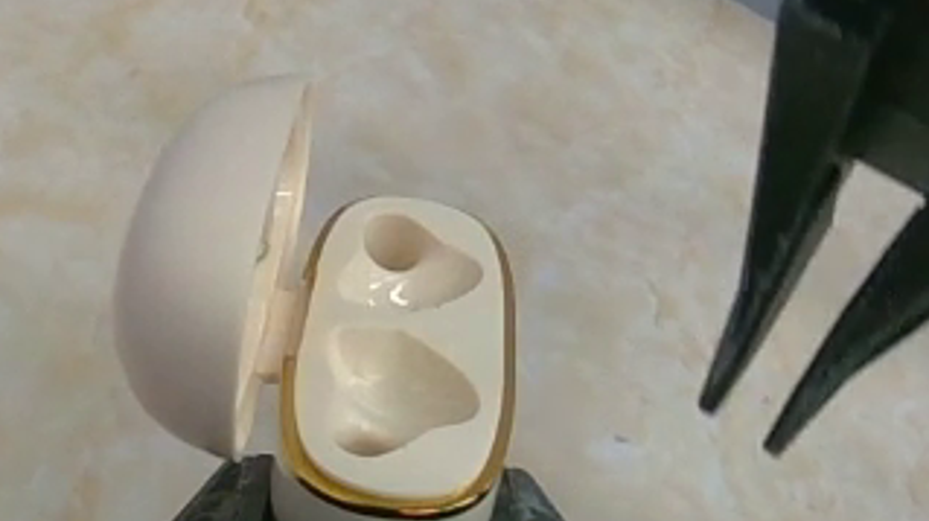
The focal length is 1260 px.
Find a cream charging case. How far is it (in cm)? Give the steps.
Pixel: (374, 324)
Opposite edges: (206, 448), (497, 240)
Apparent size = √((497 − 206)² + (448 − 240)²) = 358 px
Physical size ≈ 3.7 cm
Distance from the camera = focal length × physical size ÷ apparent size = 1260 × 3.7 ÷ 358 = 13.0 cm
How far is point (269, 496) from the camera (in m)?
0.13
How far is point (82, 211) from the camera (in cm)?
47.3
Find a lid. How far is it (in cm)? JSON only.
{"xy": [202, 280], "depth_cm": 11.6}
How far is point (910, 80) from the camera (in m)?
0.27
